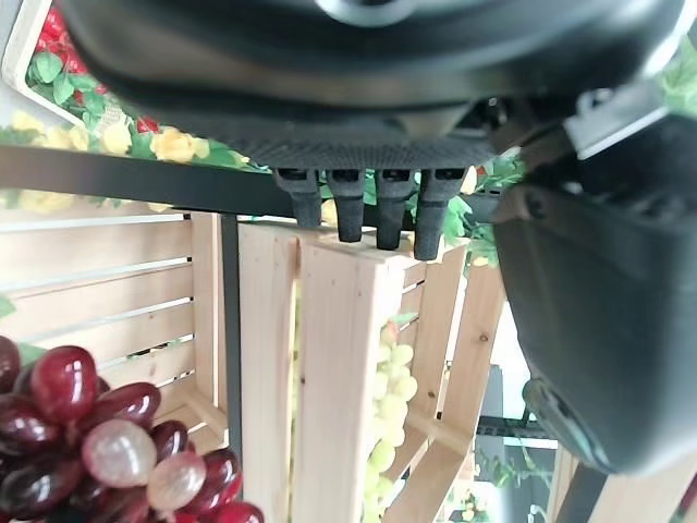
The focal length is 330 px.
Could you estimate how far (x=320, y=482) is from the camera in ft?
0.873

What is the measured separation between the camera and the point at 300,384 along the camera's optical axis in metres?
0.252

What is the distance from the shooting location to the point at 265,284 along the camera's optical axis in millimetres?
248

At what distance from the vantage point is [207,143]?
21.5 cm

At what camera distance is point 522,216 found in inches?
2.95

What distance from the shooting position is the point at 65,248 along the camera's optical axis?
366 mm

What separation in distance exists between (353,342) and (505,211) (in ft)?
0.499

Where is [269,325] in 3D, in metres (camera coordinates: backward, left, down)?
(-0.255, 0.073, 0.041)

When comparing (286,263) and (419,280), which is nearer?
(286,263)

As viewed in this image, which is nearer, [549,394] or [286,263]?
[549,394]

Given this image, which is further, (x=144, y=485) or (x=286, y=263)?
(x=286, y=263)

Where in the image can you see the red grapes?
[89,438]

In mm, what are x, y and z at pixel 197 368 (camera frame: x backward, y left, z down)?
(-468, 236, 136)

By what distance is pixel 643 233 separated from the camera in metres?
0.061

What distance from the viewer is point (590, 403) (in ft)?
0.252

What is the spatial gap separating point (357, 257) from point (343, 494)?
0.622 feet

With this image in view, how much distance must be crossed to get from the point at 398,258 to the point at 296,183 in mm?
82

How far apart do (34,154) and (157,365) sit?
1.106 feet
